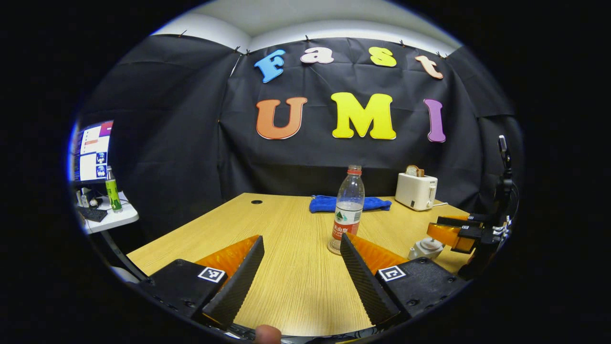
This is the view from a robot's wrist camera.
Input: Where along the depth axis is the wooden table at (291, 282), counting from the camera?
(a) 9.8 cm
(b) 20.4 cm
Output: (b)
Input: How far do you reckon the round coaster at (333, 250) is from the wooden table at (291, 282)?
(a) 21.4 cm
(b) 34.0 cm
(c) 8.5 cm
(d) 13.5 cm
Output: (d)
Input: Tell me which of the round coaster at (333, 250) and the white toaster at (416, 191) is more distant from the lens.
(a) the round coaster
(b) the white toaster
Output: (b)
Input: Estimate depth: the surface at (229, 209).
(a) 26.6 cm
(b) 52.7 cm
(c) 18.9 cm
(d) 37.5 cm
Output: (b)
